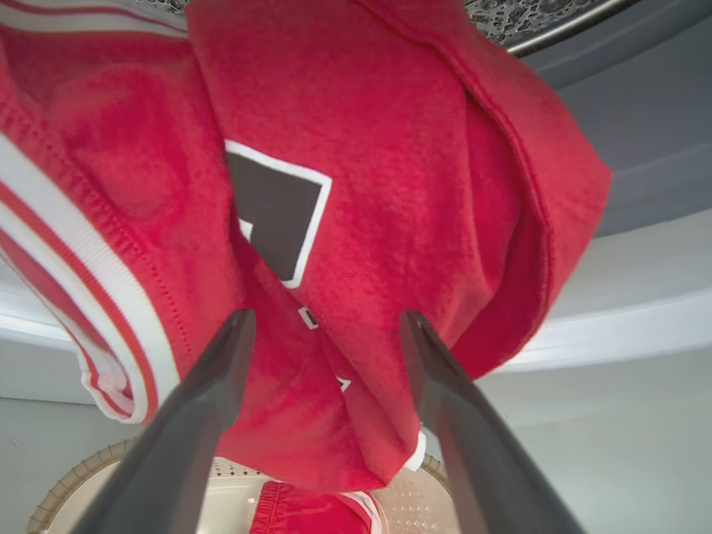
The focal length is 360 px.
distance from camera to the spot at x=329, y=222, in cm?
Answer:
9.6
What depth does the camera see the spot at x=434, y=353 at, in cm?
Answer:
8.7
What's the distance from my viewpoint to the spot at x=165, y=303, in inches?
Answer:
3.8
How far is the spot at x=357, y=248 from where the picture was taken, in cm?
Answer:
9.9
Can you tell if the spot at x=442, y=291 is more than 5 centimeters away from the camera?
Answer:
Yes
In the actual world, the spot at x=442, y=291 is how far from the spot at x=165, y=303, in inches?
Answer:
3.0
